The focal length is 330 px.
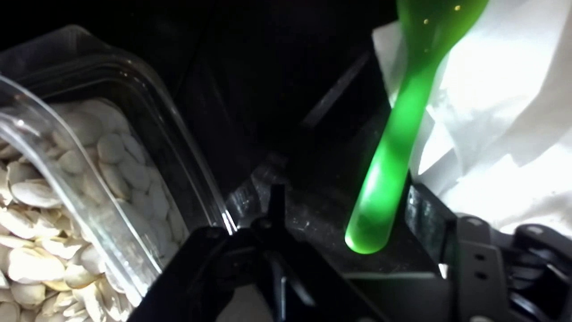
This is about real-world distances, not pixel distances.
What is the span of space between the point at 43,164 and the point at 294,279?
9.5 cm

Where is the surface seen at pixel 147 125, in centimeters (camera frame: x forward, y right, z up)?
(15.5, -6.7, 1.8)

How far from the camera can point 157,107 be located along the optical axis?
0.152 meters

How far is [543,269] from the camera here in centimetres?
11.1

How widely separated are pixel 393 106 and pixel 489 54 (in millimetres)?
41

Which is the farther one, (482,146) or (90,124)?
(482,146)

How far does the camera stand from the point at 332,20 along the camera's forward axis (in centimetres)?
13.0

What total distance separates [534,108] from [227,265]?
14.2 centimetres

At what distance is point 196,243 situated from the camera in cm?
10.9

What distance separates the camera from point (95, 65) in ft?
0.471

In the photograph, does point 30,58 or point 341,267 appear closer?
point 30,58

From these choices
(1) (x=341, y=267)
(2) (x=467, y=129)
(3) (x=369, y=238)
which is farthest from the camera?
(1) (x=341, y=267)

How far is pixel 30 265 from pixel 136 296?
0.157 feet

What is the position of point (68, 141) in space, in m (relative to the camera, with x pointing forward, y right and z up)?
(0.118, -0.079, 0.008)

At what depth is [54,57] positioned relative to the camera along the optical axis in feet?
0.469

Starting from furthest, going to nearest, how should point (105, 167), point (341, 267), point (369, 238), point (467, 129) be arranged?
point (341, 267), point (369, 238), point (467, 129), point (105, 167)

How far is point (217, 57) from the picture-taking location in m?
0.140

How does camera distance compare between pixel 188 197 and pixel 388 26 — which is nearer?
pixel 388 26

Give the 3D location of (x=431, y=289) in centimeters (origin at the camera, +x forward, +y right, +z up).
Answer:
(9.1, 4.0, -3.5)

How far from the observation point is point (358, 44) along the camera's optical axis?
13.4 centimetres

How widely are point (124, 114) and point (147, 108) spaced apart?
10mm

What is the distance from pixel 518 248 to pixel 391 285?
2.22 inches

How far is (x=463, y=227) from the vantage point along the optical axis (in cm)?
12.0
